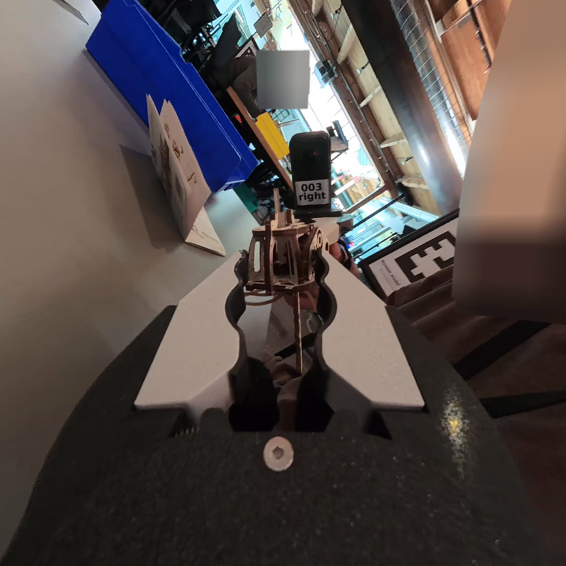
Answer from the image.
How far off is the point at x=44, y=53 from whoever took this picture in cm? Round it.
29 centimetres.
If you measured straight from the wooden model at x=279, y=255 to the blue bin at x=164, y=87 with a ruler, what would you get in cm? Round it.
43 centimetres.
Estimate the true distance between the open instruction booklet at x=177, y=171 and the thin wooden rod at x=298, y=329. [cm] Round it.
23 centimetres.
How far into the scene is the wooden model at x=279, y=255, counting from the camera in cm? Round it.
15 centimetres.
